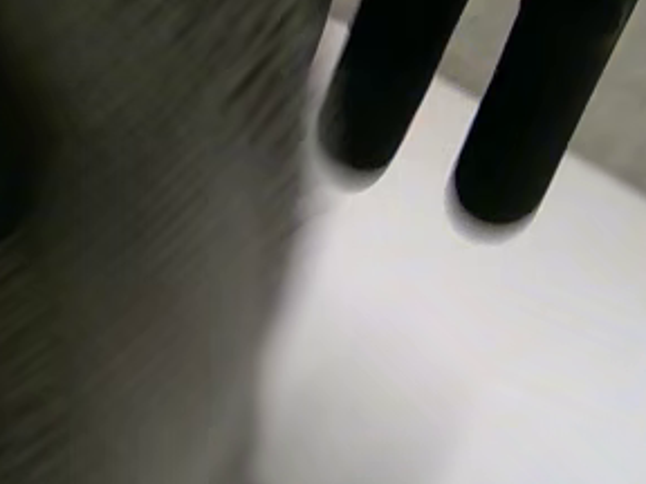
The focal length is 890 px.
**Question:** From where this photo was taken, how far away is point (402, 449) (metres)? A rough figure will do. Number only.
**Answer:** 0.27

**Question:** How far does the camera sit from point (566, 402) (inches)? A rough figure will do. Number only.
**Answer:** 13

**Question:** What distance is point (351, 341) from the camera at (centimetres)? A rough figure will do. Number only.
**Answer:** 30

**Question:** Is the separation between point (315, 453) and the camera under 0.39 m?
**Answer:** Yes

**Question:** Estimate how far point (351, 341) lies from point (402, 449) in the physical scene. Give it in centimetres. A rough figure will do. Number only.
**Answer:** 5

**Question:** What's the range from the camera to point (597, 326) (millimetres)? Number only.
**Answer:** 391

